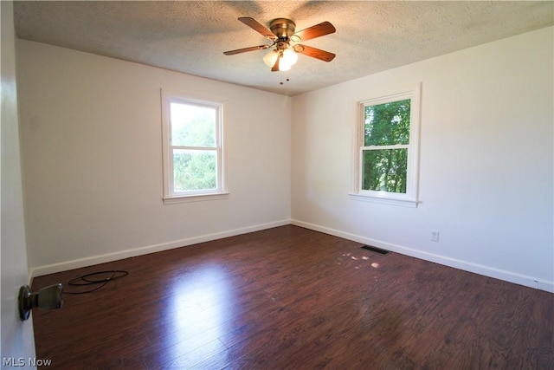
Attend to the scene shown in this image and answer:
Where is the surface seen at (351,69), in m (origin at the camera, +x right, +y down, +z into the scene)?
(1.03, -1.59, 3.67)

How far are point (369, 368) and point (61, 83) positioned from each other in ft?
13.0

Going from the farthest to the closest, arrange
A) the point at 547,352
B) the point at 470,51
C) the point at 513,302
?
1. the point at 470,51
2. the point at 513,302
3. the point at 547,352

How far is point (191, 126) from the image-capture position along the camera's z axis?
402 centimetres

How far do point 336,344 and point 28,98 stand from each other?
3.76m

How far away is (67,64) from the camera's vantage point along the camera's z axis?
299 centimetres

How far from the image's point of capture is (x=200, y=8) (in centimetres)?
222

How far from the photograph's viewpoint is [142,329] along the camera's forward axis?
6.71 ft

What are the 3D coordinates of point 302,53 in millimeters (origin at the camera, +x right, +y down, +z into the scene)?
(246, -1266, 2566)

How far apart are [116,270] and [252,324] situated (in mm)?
1940

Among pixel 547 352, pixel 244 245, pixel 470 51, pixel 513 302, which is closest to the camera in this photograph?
pixel 547 352

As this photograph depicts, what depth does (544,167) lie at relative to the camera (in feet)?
8.52

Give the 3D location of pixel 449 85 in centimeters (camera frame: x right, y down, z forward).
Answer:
(204, -118, 315)

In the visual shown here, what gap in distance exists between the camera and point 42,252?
9.71 feet

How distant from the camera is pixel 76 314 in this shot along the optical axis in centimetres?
224

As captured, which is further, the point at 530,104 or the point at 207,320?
the point at 530,104

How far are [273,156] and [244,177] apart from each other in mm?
747

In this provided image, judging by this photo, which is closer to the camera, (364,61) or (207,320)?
(207,320)

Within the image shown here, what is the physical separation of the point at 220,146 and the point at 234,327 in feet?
9.45

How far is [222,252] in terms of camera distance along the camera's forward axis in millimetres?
3711

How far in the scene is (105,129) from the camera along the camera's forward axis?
128 inches

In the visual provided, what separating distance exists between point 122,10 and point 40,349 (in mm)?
2648

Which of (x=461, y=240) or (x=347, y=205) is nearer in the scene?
(x=461, y=240)
